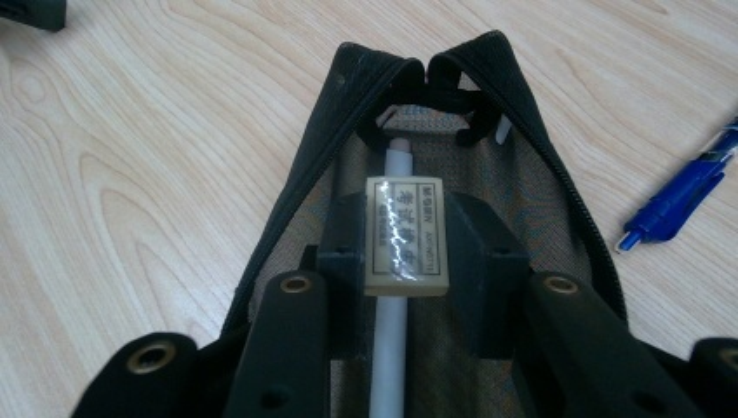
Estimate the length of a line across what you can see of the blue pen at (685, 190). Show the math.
Physical size ≈ 1.5 cm
Opposite edges: (673, 178), (699, 204)
Apparent size = sqrt((699 - 673)^2 + (204 - 178)^2) = 37 px
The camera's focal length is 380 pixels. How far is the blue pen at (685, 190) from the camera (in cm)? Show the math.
Depth = focal length * physical size / apparent size = 380 * 1.5 / 37 = 15.4 cm
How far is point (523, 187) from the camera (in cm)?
16.7
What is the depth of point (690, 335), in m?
0.146
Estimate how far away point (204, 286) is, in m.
0.172
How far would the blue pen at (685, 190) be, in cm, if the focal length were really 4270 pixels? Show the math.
Depth = focal length * physical size / apparent size = 4270 * 1.5 / 37 = 173.1 cm
